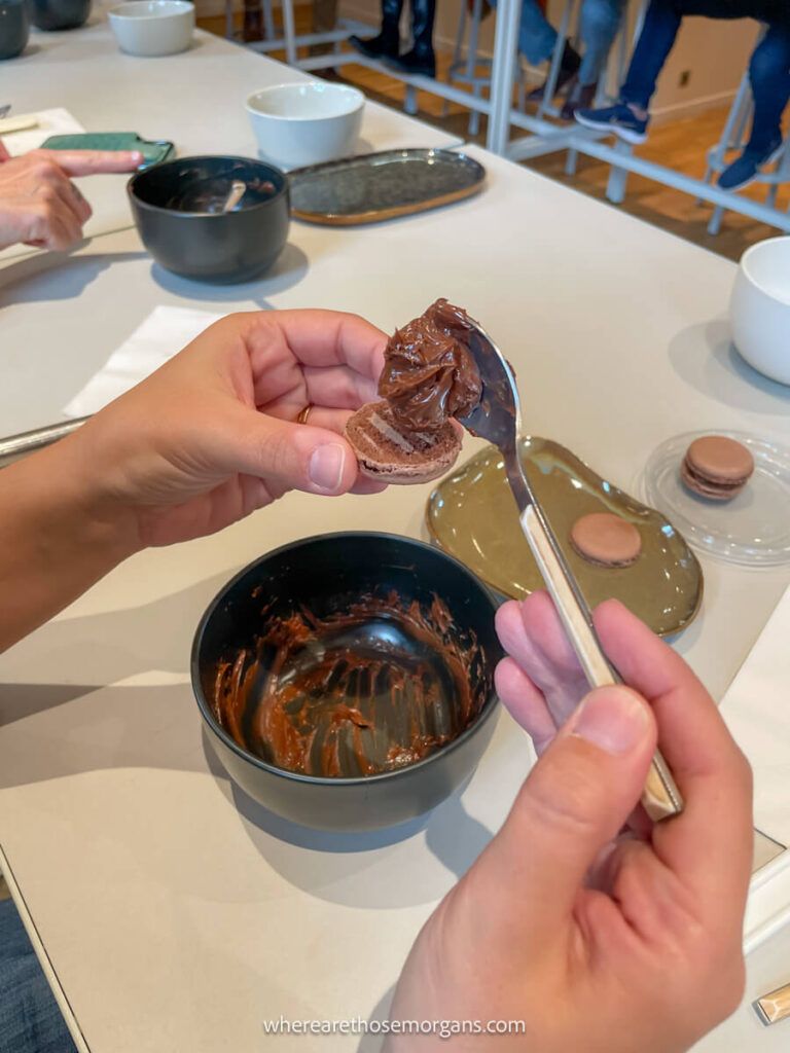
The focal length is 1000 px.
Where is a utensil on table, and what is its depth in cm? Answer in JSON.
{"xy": [544, 545], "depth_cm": 34.1}
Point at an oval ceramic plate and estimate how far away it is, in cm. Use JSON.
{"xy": [563, 499], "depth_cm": 46.3}
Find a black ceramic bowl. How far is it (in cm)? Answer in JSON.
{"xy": [342, 681], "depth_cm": 41.0}
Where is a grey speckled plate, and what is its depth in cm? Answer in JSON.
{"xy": [382, 185], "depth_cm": 72.3}
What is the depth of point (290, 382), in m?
0.477
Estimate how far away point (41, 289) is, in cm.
62.1
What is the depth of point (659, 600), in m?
0.420
